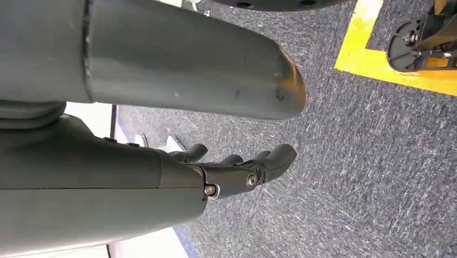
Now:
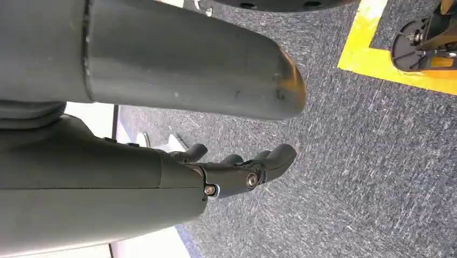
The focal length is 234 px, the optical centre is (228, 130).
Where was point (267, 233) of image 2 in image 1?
[266, 234]
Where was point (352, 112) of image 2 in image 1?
[349, 112]
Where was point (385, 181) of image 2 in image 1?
[382, 181]
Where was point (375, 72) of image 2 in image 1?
[371, 72]
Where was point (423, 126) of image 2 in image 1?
[420, 125]
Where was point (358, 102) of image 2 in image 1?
[355, 102]
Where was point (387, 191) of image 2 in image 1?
[384, 190]
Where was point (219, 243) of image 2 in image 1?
[218, 245]
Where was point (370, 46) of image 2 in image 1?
[366, 47]
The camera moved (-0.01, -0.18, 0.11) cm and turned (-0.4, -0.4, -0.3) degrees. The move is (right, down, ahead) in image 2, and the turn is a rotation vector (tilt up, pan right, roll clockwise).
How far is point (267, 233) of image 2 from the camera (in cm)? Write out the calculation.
In image 1: (266, 234)
Lens distortion: small
Without the rotation = (266, 234) rotated by (0.4, 0.4, 0.3) degrees = (267, 232)
Shift in y = 232 - 233 = -1 px, too small to triangulate
Depth by eye: about 64.7 cm
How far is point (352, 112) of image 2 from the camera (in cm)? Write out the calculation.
In image 1: (349, 112)
Lens distortion: small
Without the rotation = (349, 112) rotated by (0.4, 0.4, 0.3) degrees = (351, 111)
Shift in x = 351 - 352 = -1 px, too small to triangulate
Depth by eye: about 46.2 cm
